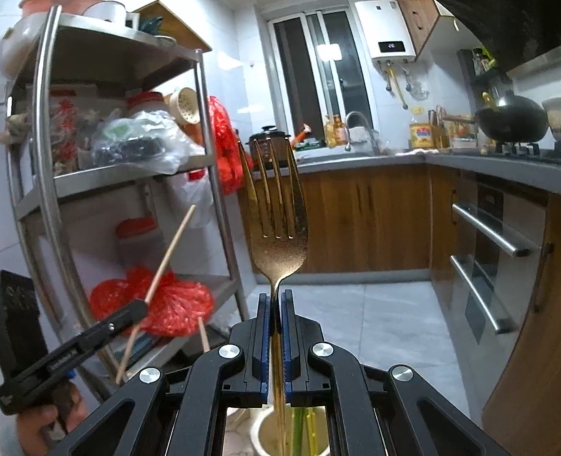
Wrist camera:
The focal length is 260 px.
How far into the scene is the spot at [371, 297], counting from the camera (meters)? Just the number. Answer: 1.42
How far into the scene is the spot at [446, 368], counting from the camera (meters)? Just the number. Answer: 0.76
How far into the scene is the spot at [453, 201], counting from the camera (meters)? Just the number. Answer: 0.90
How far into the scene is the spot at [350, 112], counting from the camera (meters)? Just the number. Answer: 1.80
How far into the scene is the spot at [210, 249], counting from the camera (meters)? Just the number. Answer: 1.35
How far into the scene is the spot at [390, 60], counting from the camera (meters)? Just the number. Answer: 1.50
